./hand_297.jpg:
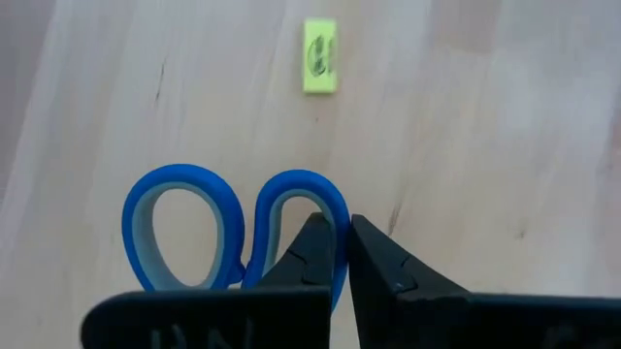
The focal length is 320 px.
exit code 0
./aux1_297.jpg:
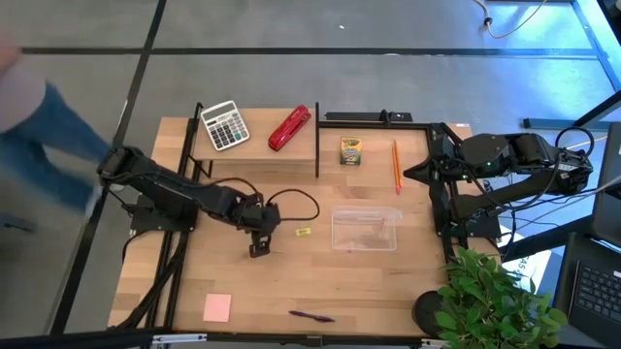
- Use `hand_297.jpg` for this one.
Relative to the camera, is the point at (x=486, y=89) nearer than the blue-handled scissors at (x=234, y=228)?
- No
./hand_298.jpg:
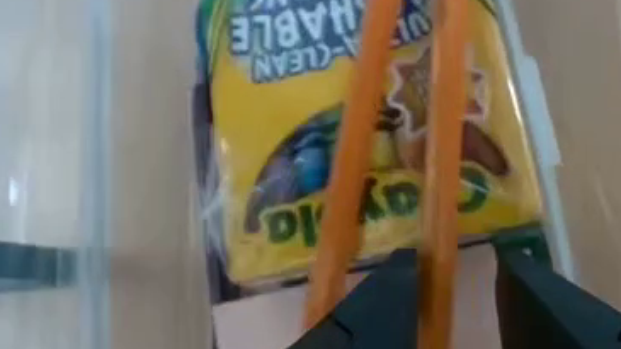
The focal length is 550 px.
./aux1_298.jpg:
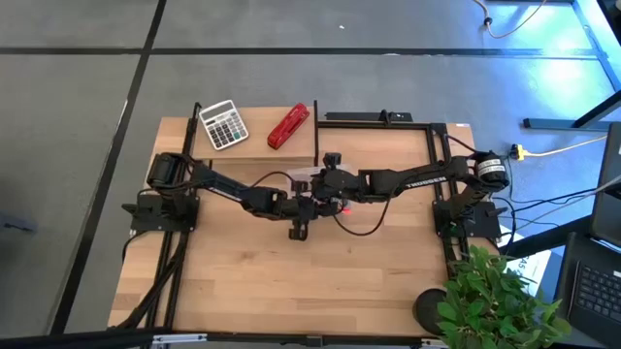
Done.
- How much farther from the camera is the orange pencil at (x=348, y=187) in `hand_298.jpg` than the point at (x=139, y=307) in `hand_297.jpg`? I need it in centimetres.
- 8.0 cm
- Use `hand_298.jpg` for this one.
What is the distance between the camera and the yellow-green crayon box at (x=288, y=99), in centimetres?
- 13.2 cm
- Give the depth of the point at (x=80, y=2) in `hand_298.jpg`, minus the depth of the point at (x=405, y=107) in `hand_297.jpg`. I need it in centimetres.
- 4.3 cm
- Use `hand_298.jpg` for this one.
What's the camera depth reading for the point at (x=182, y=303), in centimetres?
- 18.4 cm
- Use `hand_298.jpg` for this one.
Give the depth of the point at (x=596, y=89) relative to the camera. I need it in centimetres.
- 13.6 cm
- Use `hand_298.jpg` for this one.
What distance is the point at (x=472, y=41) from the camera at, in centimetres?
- 11.6 cm
